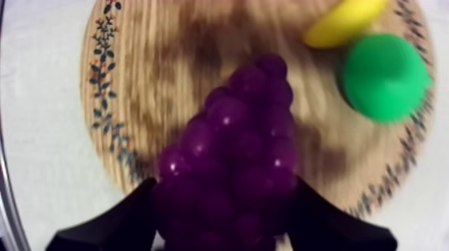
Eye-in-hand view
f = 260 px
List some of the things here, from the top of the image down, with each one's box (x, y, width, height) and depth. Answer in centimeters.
1. yellow toy banana: [303, 0, 85, 49], 15.0 cm
2. round wooden board: [80, 0, 354, 218], 18.2 cm
3. green toy fruit: [342, 34, 89, 89], 13.5 cm

